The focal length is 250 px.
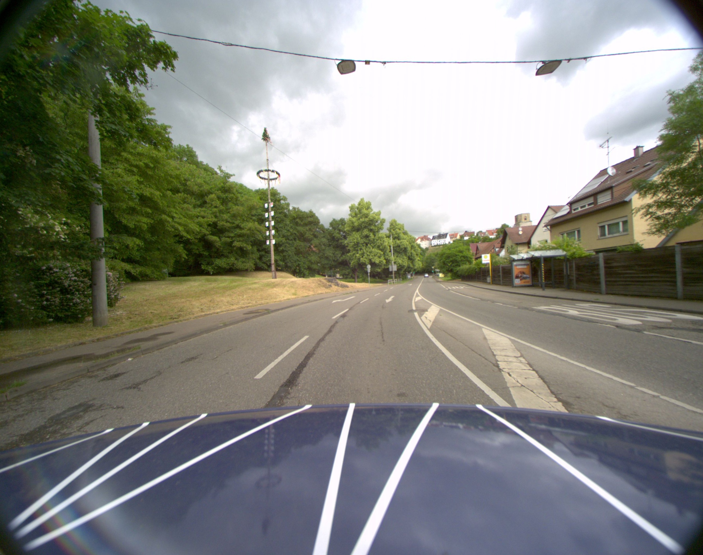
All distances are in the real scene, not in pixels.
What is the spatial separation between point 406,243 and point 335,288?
32.9 m

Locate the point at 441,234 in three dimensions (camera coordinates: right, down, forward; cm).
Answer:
(1257, -655, 3519)

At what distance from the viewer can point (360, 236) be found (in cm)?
4244

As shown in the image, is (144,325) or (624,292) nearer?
(144,325)

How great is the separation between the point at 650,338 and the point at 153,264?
27.7m

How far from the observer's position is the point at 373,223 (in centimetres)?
4204

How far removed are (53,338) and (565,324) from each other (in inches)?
593

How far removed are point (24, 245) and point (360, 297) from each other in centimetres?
1725

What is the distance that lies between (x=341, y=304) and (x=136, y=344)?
1030 centimetres

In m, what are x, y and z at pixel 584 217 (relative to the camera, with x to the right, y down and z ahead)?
(23.02, -6.25, 24.55)

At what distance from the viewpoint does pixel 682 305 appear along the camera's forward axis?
8.81 m

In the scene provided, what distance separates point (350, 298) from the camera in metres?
19.7

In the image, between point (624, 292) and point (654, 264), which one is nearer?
point (654, 264)

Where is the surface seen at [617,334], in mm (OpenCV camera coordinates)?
(6930, 1409, 6476)

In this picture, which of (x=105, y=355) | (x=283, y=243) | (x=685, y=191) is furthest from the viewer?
(x=283, y=243)

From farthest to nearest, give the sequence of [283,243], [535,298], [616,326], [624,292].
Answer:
[283,243]
[535,298]
[624,292]
[616,326]

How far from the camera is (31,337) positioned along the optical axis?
6.84m

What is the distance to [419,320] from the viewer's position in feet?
29.9

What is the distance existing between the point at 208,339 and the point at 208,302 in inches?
281

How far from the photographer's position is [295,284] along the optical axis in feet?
79.3

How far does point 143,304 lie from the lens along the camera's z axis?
491 inches

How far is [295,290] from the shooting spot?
2224 centimetres

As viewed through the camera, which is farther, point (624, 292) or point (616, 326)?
point (624, 292)
